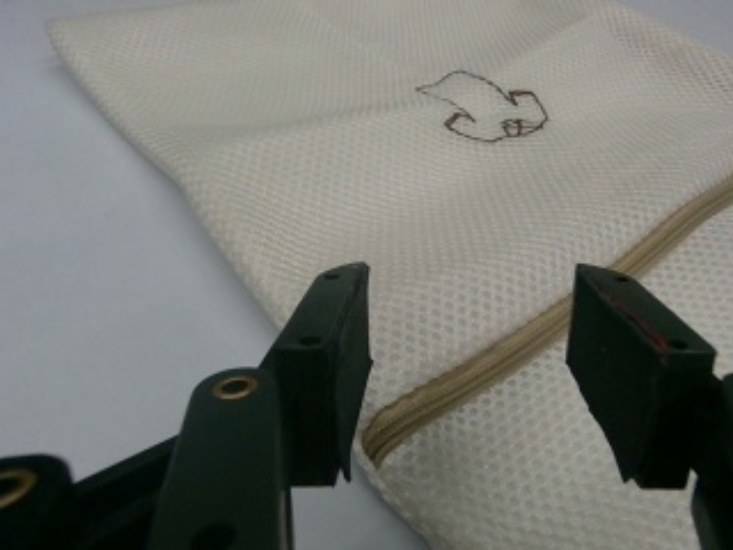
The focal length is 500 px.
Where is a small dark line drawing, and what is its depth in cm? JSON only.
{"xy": [484, 106], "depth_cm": 26.6}
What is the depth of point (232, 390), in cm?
6.9
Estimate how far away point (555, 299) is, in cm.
17.4
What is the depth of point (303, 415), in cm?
7.4
